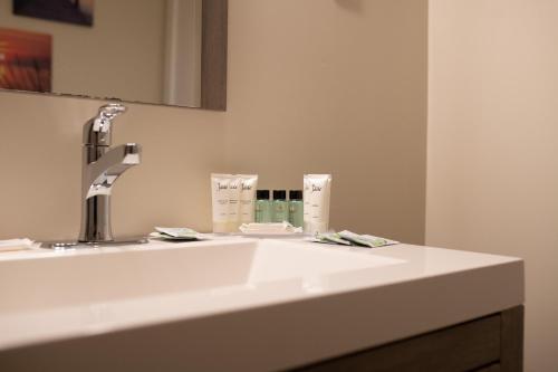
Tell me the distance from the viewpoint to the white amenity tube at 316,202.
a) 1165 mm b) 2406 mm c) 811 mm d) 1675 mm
a
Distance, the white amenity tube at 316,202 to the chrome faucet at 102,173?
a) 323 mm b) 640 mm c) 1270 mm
a
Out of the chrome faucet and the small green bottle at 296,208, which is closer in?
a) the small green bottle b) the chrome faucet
b
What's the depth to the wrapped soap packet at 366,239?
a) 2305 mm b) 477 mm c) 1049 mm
c
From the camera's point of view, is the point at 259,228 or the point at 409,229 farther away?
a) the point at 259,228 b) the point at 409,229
b
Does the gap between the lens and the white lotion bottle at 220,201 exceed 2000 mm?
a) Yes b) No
b
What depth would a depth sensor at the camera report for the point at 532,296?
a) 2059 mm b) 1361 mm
b
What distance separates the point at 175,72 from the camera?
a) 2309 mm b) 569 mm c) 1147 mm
c
